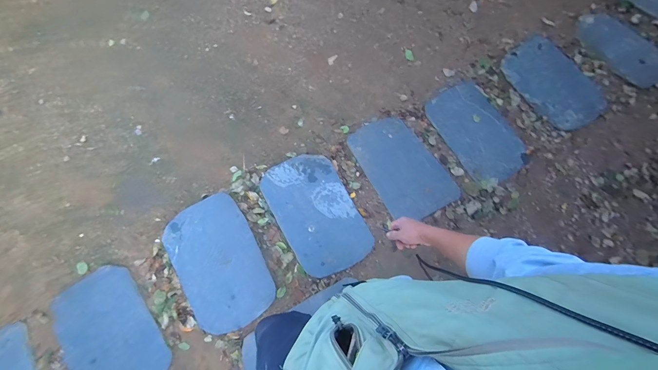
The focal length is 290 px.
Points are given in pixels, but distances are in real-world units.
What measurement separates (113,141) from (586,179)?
2.72 m

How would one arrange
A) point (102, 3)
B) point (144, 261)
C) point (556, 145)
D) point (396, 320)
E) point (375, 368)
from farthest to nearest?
point (102, 3) > point (556, 145) > point (144, 261) > point (396, 320) > point (375, 368)

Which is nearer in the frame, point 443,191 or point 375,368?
point 375,368

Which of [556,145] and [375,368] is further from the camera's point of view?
[556,145]

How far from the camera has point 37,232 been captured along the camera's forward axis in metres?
1.50

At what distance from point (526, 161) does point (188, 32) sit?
2.25 meters

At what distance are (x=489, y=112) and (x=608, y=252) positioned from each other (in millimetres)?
968

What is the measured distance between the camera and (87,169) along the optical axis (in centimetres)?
163.3

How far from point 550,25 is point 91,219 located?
3074 millimetres

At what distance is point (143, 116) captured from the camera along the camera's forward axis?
1.75 m

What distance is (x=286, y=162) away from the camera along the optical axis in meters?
1.62

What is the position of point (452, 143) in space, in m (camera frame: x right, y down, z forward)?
(0.719, -0.242, 1.712)

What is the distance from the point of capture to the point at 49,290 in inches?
57.33

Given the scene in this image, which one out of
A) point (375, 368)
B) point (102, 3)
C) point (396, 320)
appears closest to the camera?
point (375, 368)

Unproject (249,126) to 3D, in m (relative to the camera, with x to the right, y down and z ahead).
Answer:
(-0.465, -0.342, 1.730)

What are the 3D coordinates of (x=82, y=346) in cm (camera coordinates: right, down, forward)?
(-116.6, 76.3, 139.0)

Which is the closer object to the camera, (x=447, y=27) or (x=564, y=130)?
(x=564, y=130)

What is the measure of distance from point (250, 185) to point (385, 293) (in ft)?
4.37

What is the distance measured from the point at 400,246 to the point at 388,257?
2.537 ft

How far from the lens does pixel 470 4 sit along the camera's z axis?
2078 millimetres

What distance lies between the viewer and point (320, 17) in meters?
2.01

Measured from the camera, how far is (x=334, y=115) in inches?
70.33

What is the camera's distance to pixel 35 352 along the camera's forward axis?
54.77 inches
